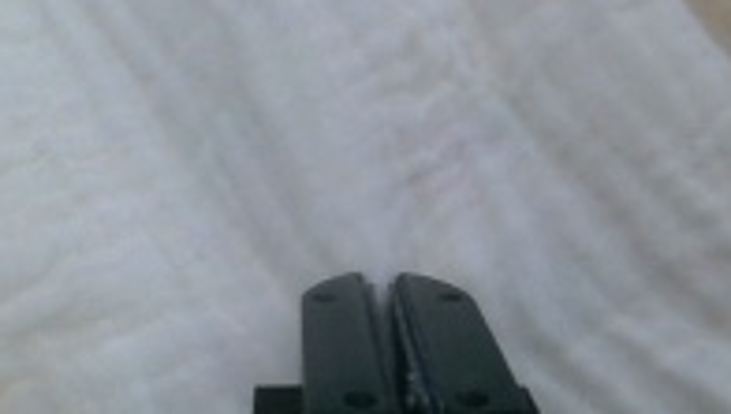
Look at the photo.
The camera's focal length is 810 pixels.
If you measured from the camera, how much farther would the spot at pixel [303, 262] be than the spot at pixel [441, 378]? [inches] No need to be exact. It's 1 inch deeper.
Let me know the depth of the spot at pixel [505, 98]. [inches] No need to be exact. About 5 inches.
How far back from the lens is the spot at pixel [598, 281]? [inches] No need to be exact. Around 4 inches.
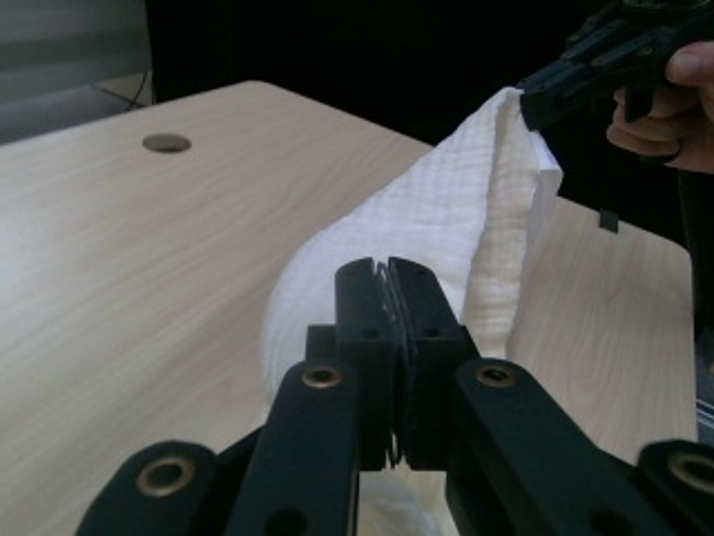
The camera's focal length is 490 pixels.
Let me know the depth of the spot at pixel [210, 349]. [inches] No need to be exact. About 12 inches.
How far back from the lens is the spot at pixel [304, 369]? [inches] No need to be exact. Around 3 inches.
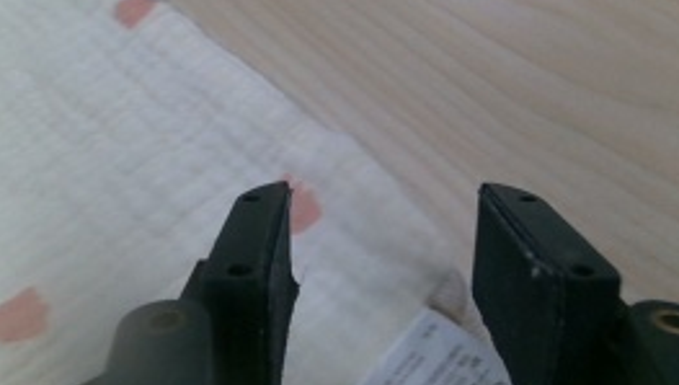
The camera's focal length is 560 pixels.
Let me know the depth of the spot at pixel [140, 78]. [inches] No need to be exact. About 7 inches.
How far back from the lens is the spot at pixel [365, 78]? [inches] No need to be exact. Around 7 inches.
